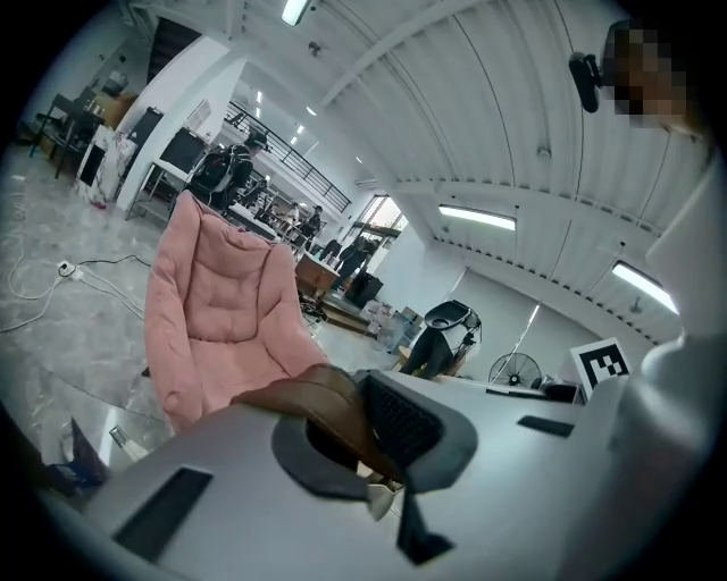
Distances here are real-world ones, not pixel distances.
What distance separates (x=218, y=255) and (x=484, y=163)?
251.4 cm

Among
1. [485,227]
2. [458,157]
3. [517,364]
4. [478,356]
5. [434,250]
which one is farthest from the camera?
[434,250]

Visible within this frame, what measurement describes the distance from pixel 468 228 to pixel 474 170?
1.33 m

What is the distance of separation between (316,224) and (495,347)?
4.60 metres

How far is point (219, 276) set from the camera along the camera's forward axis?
1.948ft

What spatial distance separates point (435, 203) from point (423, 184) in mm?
514

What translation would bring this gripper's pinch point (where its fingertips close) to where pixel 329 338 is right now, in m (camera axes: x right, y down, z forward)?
(-0.476, 0.627, 2.182)

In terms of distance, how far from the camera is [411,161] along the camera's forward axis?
2.19m

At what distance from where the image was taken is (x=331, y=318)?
278.9cm

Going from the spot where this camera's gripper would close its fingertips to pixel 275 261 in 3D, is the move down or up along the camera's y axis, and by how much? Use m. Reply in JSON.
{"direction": "up", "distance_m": 0.198}

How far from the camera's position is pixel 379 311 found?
11.889ft

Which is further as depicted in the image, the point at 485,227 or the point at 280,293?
the point at 485,227

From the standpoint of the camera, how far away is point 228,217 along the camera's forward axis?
5.577 feet

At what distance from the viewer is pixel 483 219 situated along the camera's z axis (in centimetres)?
185.9

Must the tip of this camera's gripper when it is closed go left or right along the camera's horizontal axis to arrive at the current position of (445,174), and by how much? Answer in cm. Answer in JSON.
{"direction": "right", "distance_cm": 114.1}

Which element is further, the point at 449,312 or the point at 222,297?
the point at 449,312

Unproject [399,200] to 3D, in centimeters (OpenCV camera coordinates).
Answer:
(68.9, -174.7, 308.8)

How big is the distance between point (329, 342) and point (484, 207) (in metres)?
2.91

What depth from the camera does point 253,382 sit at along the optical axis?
0.53m

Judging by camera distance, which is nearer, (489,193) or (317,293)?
(489,193)

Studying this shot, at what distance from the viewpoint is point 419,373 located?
1466 mm

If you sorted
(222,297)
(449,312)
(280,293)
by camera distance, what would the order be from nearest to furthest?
(222,297) → (280,293) → (449,312)

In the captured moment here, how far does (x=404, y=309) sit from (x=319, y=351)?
3295mm

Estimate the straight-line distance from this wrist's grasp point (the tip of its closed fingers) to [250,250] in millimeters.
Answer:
817

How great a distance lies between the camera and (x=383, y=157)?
245.1 cm

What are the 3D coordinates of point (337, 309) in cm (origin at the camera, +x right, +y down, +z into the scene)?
(-48.0, 36.4, 312.9)

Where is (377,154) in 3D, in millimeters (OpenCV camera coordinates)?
(233, -2283, 2457)
